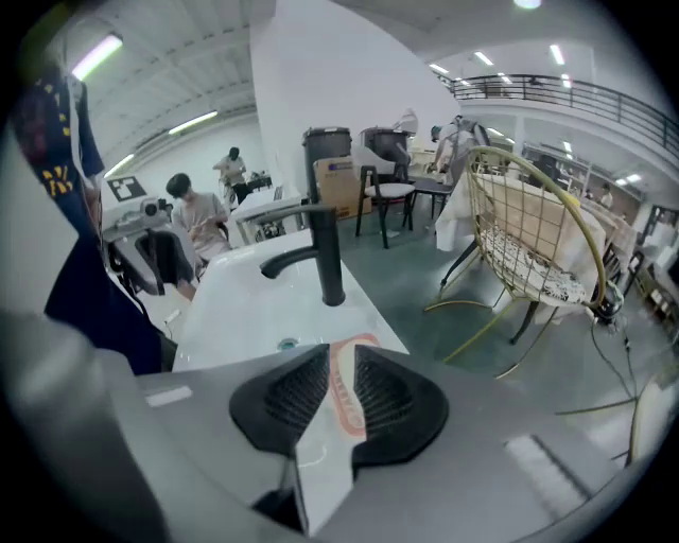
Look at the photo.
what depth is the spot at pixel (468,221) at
Its depth is about 675 mm.
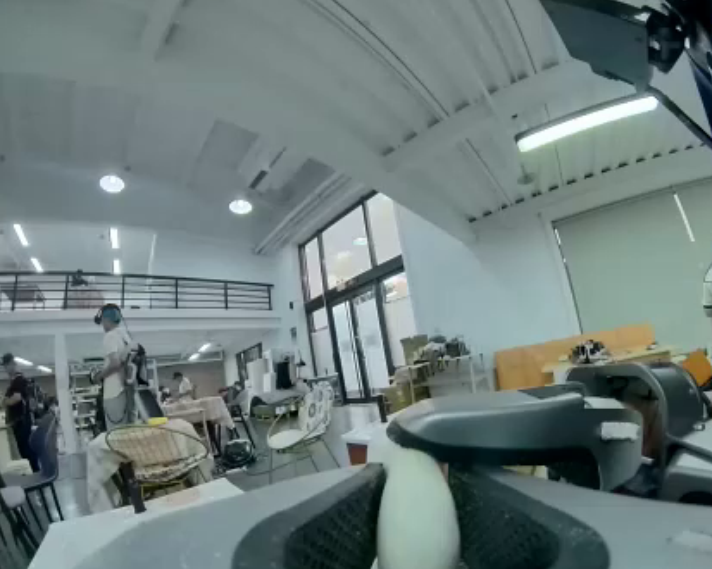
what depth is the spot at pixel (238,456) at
Its depth is about 2282 mm.
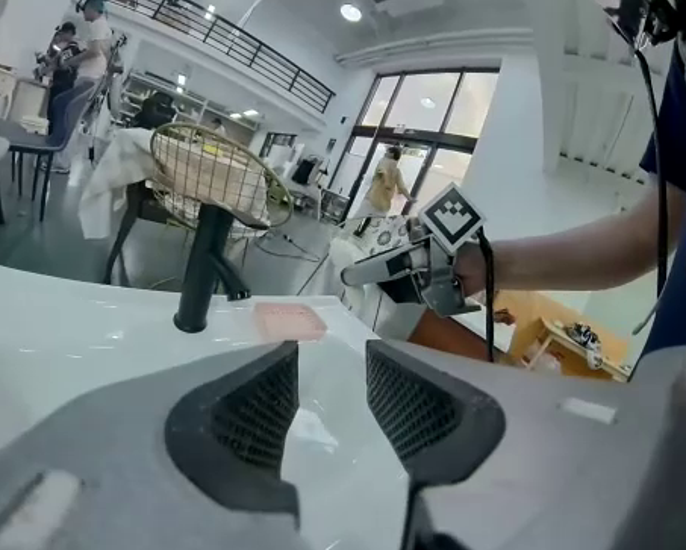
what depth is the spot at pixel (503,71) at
Its depth is about 2614 mm.
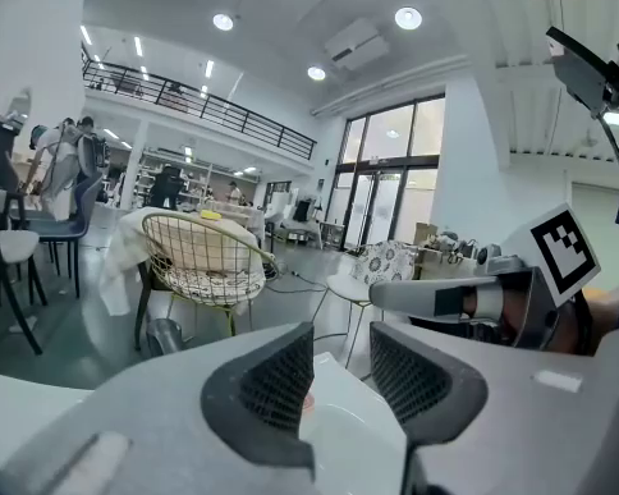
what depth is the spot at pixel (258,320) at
Its depth is about 1423 mm.
